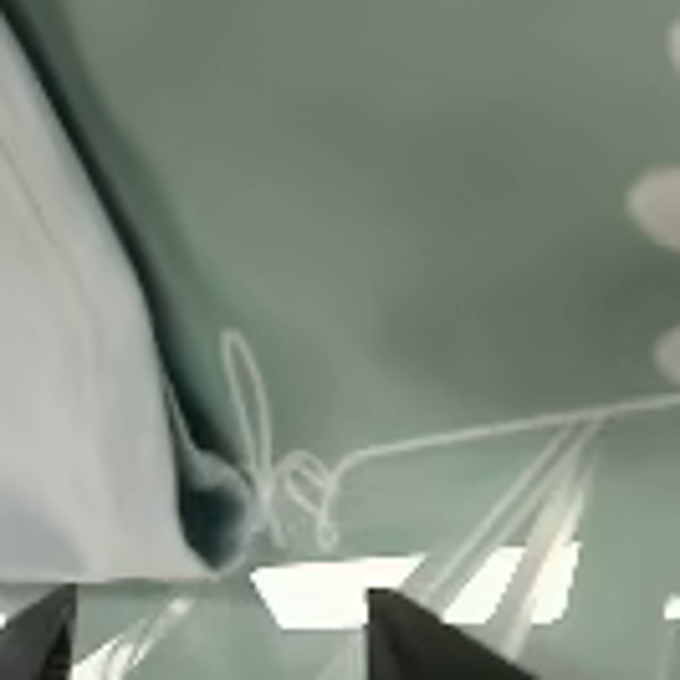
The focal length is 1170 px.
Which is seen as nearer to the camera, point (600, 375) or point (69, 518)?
point (600, 375)

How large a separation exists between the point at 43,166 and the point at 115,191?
0.055 ft

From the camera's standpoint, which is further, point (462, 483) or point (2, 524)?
point (2, 524)

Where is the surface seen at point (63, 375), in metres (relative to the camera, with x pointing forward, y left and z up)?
(0.248, 0.059, -0.008)

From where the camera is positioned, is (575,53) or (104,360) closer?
(575,53)

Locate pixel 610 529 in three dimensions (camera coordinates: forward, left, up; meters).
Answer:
(0.188, -0.042, -0.030)

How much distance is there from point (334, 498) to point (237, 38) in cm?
8.7

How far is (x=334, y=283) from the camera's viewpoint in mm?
193

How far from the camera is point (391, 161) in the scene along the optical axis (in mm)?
175

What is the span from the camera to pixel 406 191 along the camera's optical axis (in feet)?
0.579

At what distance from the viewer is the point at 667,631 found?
0.192 metres

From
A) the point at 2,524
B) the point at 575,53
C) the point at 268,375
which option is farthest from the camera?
the point at 2,524

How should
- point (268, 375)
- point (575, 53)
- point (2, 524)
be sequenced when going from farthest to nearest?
1. point (2, 524)
2. point (268, 375)
3. point (575, 53)

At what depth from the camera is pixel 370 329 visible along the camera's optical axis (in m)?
0.194

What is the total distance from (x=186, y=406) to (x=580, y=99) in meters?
0.106

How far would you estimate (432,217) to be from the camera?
0.176 metres

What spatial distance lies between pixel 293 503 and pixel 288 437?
0.016 meters

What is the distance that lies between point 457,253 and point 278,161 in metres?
0.033

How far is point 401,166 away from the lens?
0.175 m

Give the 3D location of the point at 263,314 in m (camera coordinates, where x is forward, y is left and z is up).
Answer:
(0.206, 0.013, 0.005)

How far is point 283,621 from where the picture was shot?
9.82 inches

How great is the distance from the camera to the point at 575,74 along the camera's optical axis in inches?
6.06
